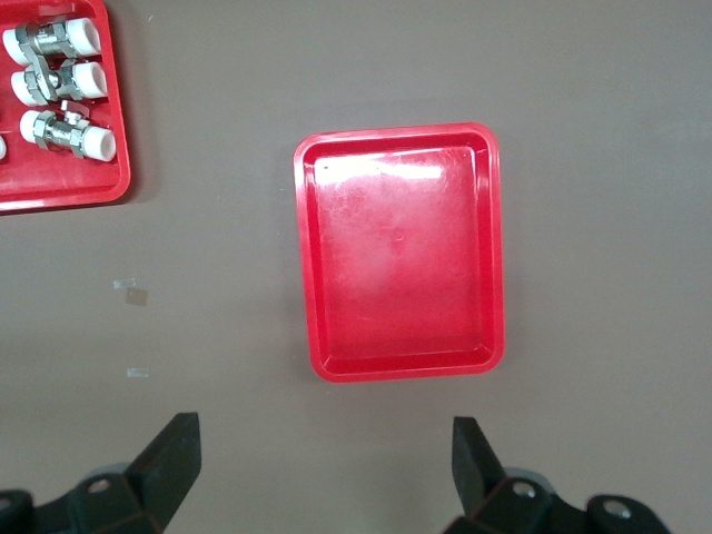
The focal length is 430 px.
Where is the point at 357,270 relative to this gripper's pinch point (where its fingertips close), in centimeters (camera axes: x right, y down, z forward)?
(0.9, -5.7, 43.4)

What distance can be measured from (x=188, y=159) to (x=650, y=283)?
0.66 metres

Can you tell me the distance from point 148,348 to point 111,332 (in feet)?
0.19

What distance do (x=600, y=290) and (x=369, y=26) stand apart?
1.566ft

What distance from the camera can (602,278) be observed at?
0.60 metres

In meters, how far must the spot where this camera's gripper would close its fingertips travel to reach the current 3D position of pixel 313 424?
0.50

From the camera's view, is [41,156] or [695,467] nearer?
[41,156]

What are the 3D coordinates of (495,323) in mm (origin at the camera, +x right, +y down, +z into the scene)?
(186, 74, 584)

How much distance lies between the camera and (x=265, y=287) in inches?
23.74

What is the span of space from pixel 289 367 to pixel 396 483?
0.24m

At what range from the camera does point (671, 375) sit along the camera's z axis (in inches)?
24.17

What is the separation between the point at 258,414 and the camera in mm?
626

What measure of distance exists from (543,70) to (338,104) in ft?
0.90

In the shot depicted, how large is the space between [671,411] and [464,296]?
35.1 cm

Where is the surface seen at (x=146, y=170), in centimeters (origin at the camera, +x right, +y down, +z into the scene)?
(-29.0, -13.4, 58.4)

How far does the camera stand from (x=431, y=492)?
63.9cm

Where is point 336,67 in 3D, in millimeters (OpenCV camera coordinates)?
(-29, -266, 565)

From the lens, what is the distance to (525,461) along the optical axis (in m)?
0.63

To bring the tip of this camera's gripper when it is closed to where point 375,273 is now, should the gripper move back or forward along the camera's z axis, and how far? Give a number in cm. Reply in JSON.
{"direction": "forward", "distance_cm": 43.4}

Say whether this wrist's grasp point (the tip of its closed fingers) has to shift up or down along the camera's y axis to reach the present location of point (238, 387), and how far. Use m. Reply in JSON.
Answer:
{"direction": "down", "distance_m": 0.112}

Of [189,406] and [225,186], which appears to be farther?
[189,406]

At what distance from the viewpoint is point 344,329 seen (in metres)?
0.61

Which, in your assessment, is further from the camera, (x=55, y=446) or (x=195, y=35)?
(x=55, y=446)

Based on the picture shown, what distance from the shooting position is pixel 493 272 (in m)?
0.57

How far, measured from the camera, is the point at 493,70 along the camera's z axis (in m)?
0.56
